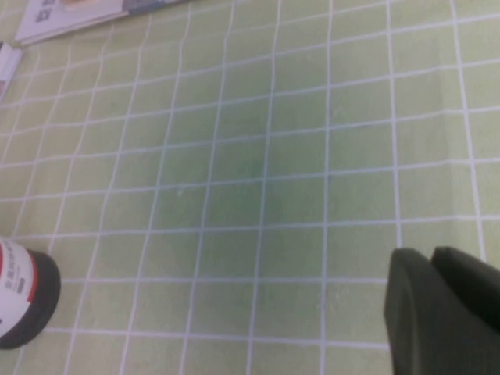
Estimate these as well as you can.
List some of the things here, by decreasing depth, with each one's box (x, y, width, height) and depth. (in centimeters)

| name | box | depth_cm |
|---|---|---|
| white box | [16, 0, 166, 45] | 54.7 |
| white and black bottle | [0, 238, 61, 111] | 36.3 |

